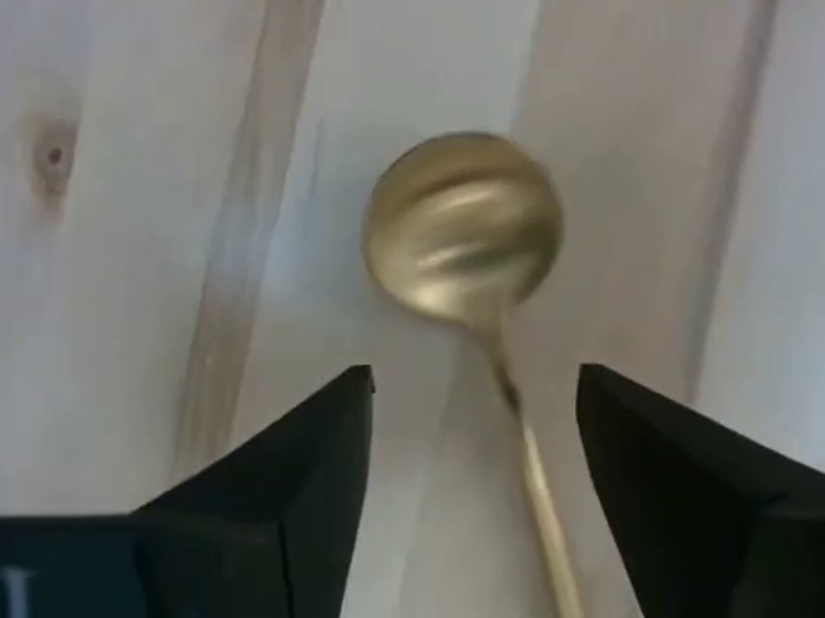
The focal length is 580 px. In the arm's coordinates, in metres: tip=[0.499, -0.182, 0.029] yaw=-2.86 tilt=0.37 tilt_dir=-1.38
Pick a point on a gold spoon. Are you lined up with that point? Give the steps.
Gold spoon: pixel (464, 231)
Spot straight below the gripper: (478, 379)
Offset right in the image ≈ -0.004 m
Offset up in the image ≈ 0.031 m
Image right, in the arm's axes = (cos(yaw), sin(yaw)) = (cos(-2.86), sin(-2.86)) = (-0.961, -0.278)
Image up, in the arm's axes = (-sin(yaw), cos(yaw)) = (0.278, -0.961)
Move = offset right · image right + offset up · image up = -0.004 · (-0.961, -0.278) + 0.031 · (0.278, -0.961) = (0.012, -0.029) m
Goal = tip + move = (0.499, -0.182) + (0.012, -0.029) = (0.511, -0.211) m
Distance to move = √(0.012² + (-0.029)²) = 0.031 m
Lined up (within 0.02 m)? 0.031 ≥ 0.02, so no
